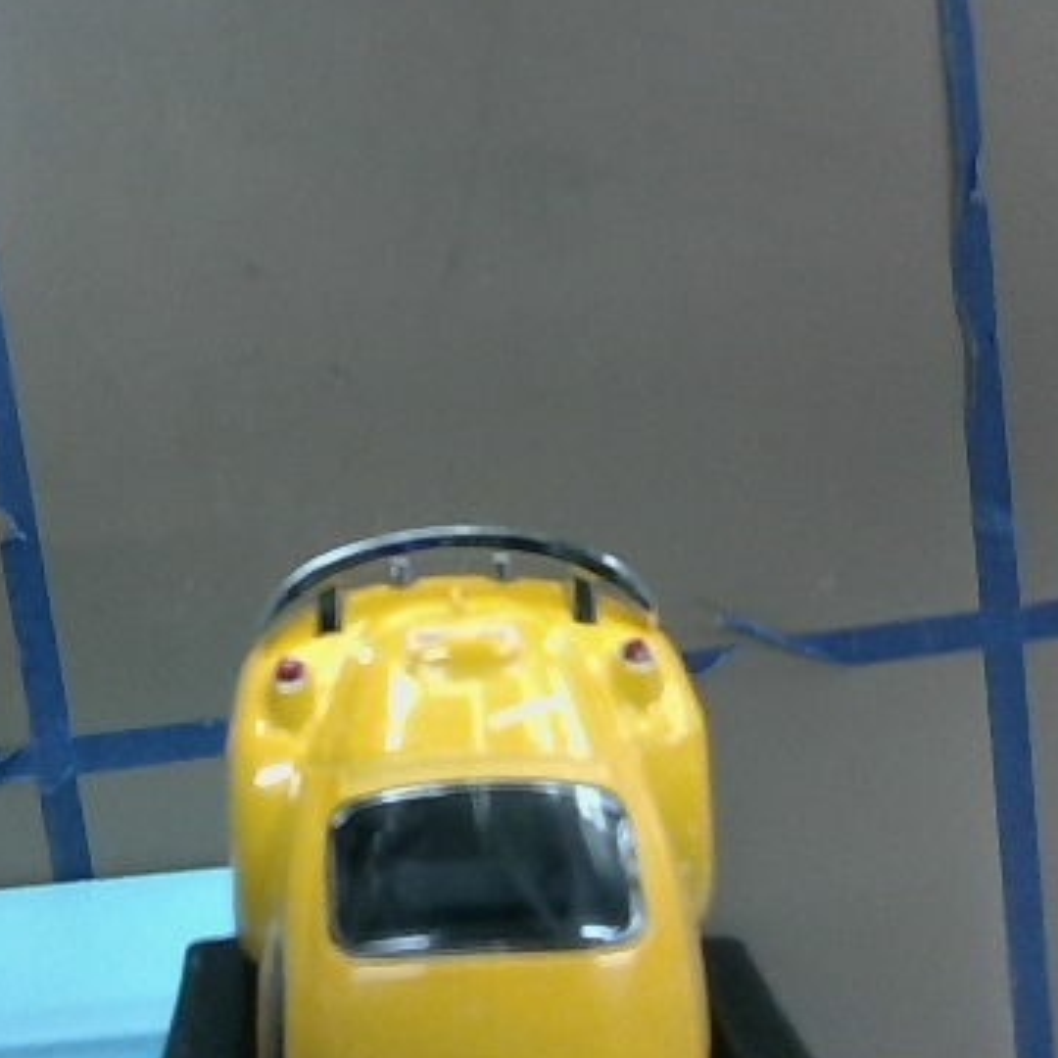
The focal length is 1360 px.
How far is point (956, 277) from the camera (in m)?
0.327
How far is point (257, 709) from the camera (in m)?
0.135
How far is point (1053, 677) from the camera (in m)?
0.339
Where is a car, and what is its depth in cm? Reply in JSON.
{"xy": [471, 768], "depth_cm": 11.9}
